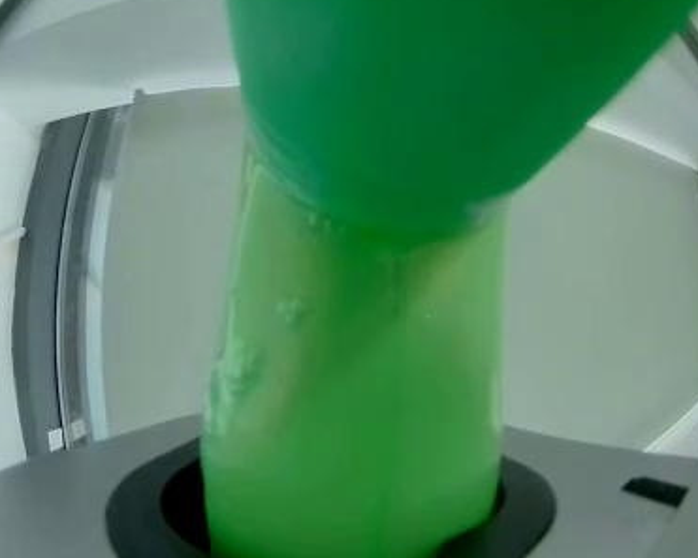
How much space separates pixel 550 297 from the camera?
33.8cm

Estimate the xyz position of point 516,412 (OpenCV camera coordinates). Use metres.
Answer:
(0.210, 0.167, 0.311)

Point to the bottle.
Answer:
(360, 354)

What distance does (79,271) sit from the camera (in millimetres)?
355

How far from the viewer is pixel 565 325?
1.099 ft

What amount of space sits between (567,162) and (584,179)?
41mm

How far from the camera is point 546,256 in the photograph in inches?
13.63

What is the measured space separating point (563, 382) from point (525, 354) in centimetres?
7.9

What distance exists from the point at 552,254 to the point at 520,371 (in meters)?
0.164

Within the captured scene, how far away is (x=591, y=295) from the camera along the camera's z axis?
34.7 centimetres

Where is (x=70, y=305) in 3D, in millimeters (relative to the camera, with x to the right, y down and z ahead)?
(-448, 46, 342)

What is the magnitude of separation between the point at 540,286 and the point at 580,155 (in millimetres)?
261

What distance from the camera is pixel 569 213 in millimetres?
362

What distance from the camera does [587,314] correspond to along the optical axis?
34.1 centimetres

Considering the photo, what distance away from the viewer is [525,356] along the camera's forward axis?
323 mm
